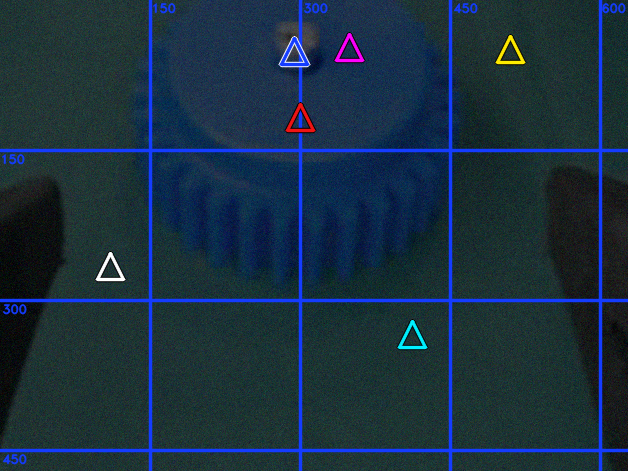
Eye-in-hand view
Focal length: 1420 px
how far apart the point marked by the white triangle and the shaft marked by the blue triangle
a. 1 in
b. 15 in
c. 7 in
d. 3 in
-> d
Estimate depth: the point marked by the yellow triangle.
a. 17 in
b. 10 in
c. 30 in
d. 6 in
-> a
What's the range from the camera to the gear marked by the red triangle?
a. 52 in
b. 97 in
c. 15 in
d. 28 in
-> c
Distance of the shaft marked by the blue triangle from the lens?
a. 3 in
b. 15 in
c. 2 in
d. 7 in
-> b
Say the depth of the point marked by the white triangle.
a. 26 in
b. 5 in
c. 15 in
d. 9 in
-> c
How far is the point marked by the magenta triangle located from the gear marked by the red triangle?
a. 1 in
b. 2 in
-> a
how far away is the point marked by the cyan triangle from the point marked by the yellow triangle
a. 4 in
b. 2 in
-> a
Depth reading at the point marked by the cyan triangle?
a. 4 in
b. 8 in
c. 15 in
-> c
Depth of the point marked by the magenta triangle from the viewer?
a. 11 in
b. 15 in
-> b
